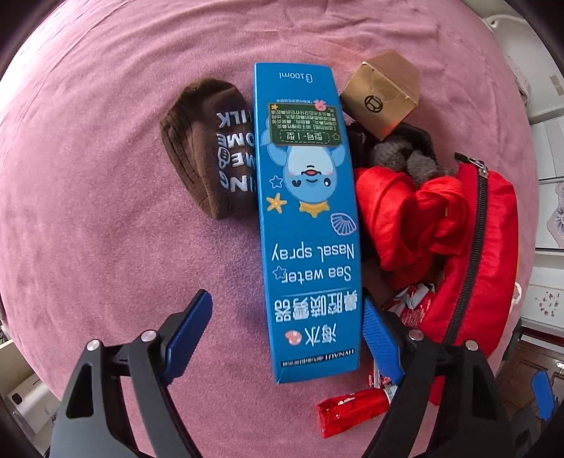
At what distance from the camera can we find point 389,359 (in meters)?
0.07

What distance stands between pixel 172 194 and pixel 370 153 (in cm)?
12.2

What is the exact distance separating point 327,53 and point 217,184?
5.95 inches

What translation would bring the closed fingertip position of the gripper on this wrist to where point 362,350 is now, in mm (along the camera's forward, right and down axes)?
(3, 58, 48)

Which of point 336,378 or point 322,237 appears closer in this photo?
point 322,237

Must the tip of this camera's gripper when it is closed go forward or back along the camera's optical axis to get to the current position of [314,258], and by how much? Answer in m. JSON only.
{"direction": "back", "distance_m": 0.038}

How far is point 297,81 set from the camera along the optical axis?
0.304 ft

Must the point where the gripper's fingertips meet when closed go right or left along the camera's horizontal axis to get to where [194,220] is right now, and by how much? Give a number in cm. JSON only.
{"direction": "left", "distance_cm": 5.0}

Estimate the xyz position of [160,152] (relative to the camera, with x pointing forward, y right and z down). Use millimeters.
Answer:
(112, -76, -52)

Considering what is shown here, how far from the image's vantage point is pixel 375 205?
9.3 cm

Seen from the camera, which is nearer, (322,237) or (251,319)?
(322,237)

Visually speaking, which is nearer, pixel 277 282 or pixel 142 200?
pixel 277 282

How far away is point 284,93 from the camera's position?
0.301ft

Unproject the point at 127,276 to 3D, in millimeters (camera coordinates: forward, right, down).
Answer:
(110, -99, 26)

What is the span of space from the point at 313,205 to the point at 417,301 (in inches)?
3.67

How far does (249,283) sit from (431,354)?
0.326 ft

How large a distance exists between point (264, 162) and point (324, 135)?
32 millimetres

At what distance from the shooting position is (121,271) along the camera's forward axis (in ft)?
0.36

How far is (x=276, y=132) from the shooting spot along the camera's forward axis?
3.60 inches

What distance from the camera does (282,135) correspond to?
9.2 cm

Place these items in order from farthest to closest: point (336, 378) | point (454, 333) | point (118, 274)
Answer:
1. point (336, 378)
2. point (118, 274)
3. point (454, 333)

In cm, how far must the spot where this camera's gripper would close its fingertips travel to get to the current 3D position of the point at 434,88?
25.7

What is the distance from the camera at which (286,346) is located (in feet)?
0.29

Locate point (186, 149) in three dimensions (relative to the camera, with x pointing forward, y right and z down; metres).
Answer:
(0.102, -0.052, -0.046)

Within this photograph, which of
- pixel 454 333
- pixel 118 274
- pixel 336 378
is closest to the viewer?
pixel 454 333

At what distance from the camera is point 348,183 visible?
0.10 meters

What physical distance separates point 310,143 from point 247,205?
43mm
